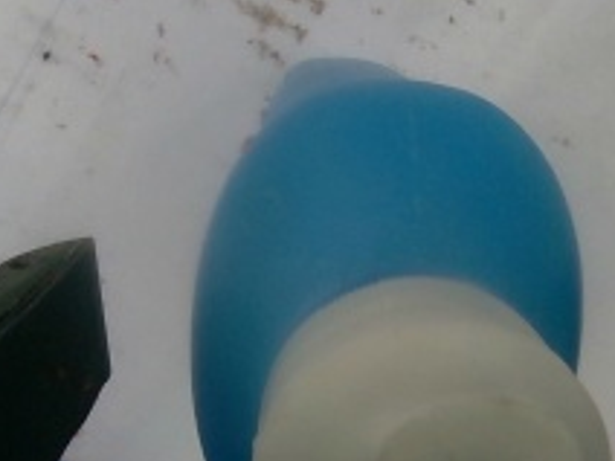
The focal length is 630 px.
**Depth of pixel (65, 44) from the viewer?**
217 mm

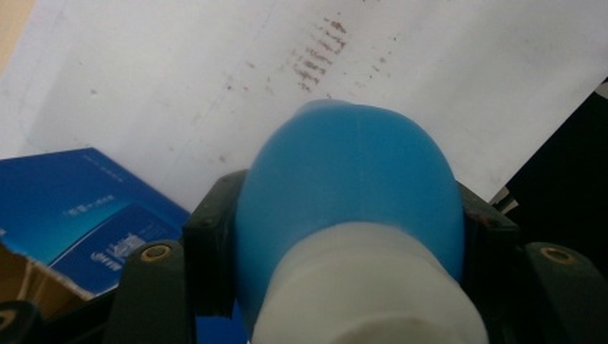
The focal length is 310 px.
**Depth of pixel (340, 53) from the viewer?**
306 mm

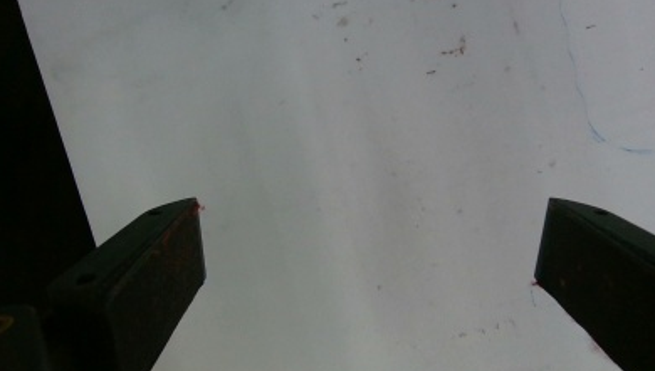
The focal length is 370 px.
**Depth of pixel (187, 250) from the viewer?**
87 mm

